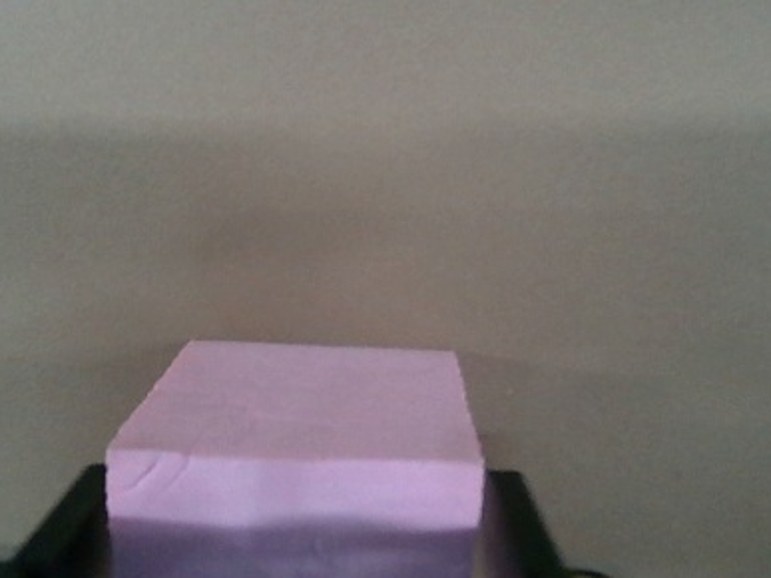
In the eye-in-hand camera, the up/down gap between the gripper's aim and the purple block is 2.4 centimeters up.
